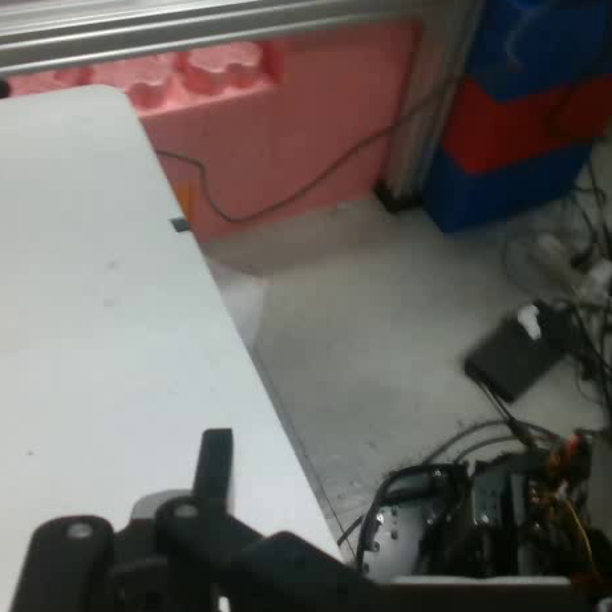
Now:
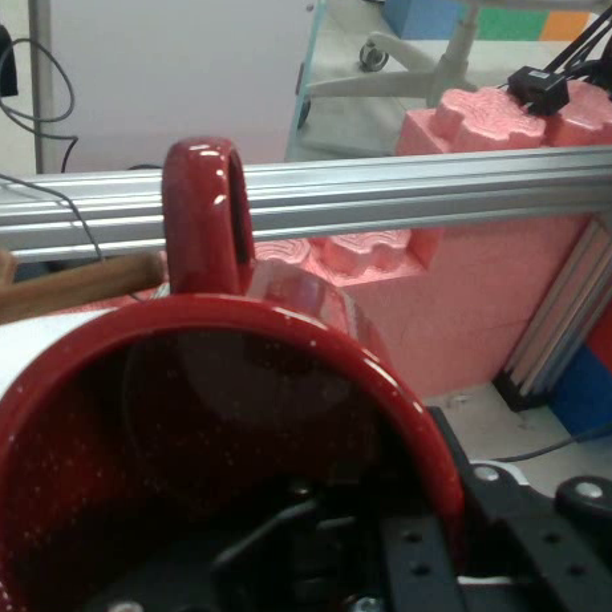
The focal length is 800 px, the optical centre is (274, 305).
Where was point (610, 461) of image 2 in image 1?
[473, 246]
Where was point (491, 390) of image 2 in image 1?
[373, 198]
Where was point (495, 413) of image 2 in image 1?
[375, 216]
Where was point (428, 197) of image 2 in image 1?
[249, 10]
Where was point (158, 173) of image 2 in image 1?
[8, 7]
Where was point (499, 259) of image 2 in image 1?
[347, 70]
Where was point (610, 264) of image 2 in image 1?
[444, 66]
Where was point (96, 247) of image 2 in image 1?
out of view
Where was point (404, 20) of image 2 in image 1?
out of view
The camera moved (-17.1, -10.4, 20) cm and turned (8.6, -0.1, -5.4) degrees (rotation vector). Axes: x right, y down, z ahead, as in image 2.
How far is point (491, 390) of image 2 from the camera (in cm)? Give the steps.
Match in image 1: (373, 198)
Lens distortion: small
With the camera's turn undone = (373, 198) rotated by (-8.6, 0.1, 5.4) degrees = (378, 328)
Parallax in x = 378 - 491 = -113 px
Pixels from centre = 378 - 274 = 104 px
Depth = (focal length * move right - pixels from centre * move ahead) / parallax = (800 * (-17.1) - 104 * 20) / (-113) = (-13680 - 2080) / (-113) = -15760 / (-113) = 139.5 cm
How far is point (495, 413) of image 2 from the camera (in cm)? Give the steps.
Match in image 1: (375, 216)
Lens distortion: small
With the camera's turn undone = (375, 216) rotated by (-8.6, 0.1, 5.4) degrees = (378, 346)
Parallax in x = 378 - 495 = -117 px
Pixels from centre = 378 - 274 = 104 px
Depth = (focal length * move right - pixels from centre * move ahead) / parallax = (800 * (-17.1) - 104 * 20) / (-117) = (-13680 - 2080) / (-117) = -15760 / (-117) = 134.7 cm
